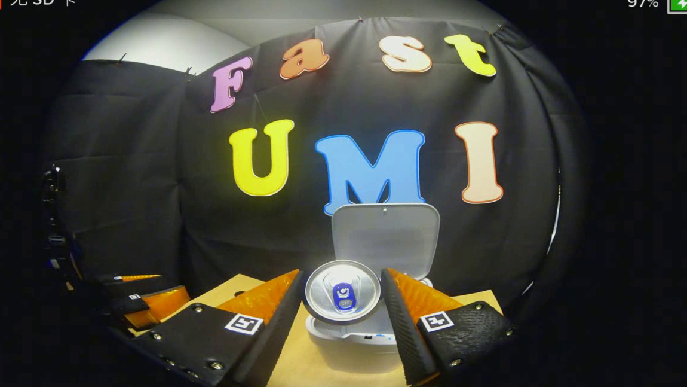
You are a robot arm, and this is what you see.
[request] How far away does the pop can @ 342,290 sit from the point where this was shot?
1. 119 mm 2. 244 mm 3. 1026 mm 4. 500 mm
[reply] 1
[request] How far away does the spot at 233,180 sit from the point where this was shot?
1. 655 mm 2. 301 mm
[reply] 1
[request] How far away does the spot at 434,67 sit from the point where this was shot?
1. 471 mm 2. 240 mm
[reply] 1
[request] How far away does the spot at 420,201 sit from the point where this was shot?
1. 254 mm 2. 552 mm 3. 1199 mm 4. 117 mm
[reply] 2
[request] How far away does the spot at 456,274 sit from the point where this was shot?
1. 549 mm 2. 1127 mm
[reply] 1
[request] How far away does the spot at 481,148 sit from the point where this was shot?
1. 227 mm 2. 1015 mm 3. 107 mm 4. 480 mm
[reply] 4
